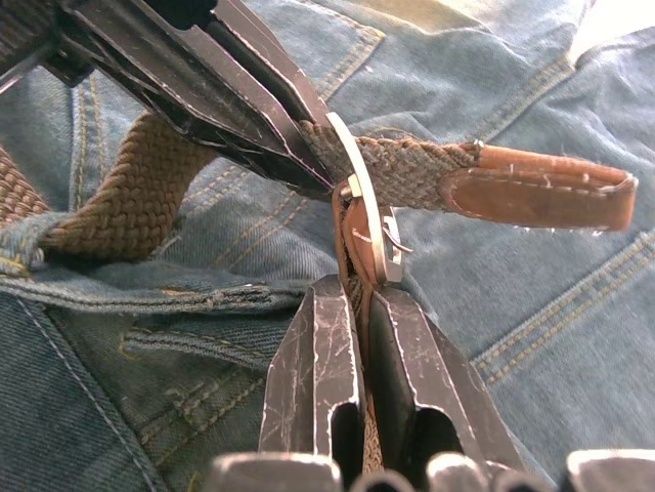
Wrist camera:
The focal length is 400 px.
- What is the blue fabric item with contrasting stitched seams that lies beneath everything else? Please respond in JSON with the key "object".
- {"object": "jeans"}
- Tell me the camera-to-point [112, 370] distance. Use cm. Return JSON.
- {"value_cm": 13.1}
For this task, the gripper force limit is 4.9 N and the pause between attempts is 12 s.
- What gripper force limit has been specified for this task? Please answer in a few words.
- 4.9 N
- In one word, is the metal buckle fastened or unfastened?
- Fastened
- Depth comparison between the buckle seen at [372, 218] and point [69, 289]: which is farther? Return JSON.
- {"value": "point [69, 289]"}
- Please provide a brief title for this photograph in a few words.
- Robotic grippers handling a belt on jeans
